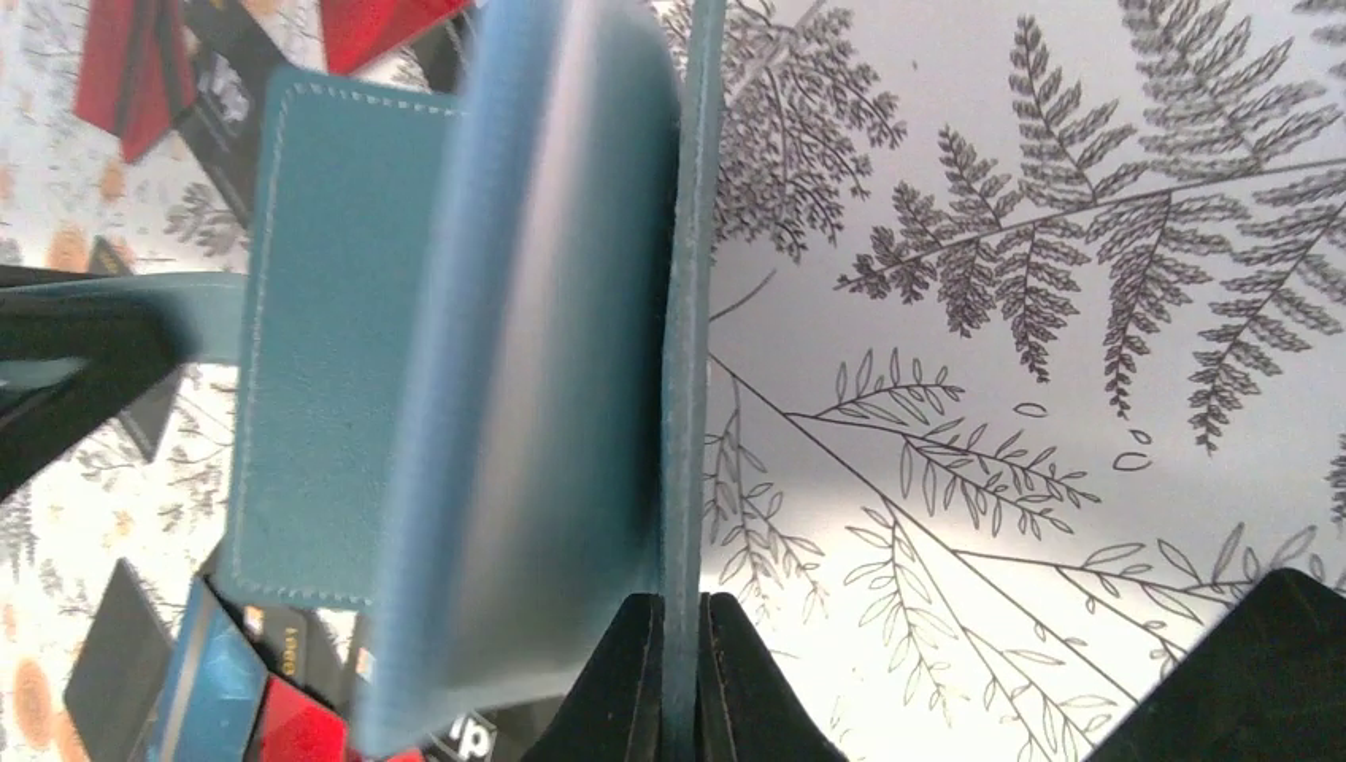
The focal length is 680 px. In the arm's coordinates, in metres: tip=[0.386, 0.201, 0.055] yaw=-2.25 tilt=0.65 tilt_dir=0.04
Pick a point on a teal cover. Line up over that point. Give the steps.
Teal cover: pixel (353, 135)
Going straight down, the gripper lands at: (799, 561)
Offset right in the image ≈ -0.042 m
Offset up in the image ≈ 0.071 m
Image right, in the arm's axes = (cos(yaw), sin(yaw)) = (cos(-2.25), sin(-2.25)) = (-0.628, -0.778)
Image up, in the arm's axes = (-sin(yaw), cos(yaw)) = (0.778, -0.628)
Move = offset right × image right + offset up × image up = -0.042 × (-0.628, -0.778) + 0.071 × (0.778, -0.628) = (0.082, -0.012) m
Target = tip + move = (0.386, 0.201) + (0.082, -0.012) = (0.468, 0.189) m
Distance to move = √(0.082² + (-0.012)²) = 0.083 m
Lined up to begin with (within 0.02 m)? 0.083 ≥ 0.02, so no
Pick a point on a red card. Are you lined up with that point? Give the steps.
Red card: pixel (362, 38)
Going straight down, the gripper lands at: (799, 561)
Offset right in the image ≈ -0.127 m
Offset up in the image ≈ 0.139 m
Image right, in the arm's axes = (cos(yaw), sin(yaw)) = (cos(-2.25), sin(-2.25)) = (-0.628, -0.778)
Image up, in the arm's axes = (-sin(yaw), cos(yaw)) = (0.778, -0.628)
Move = offset right × image right + offset up × image up = -0.127 × (-0.628, -0.778) + 0.139 × (0.778, -0.628) = (0.188, 0.012) m
Target = tip + move = (0.386, 0.201) + (0.188, 0.012) = (0.574, 0.213) m
Distance to move = √(0.188² + 0.012²) = 0.188 m
Lined up (within 0.02 m)? 0.188 ≥ 0.02, so no
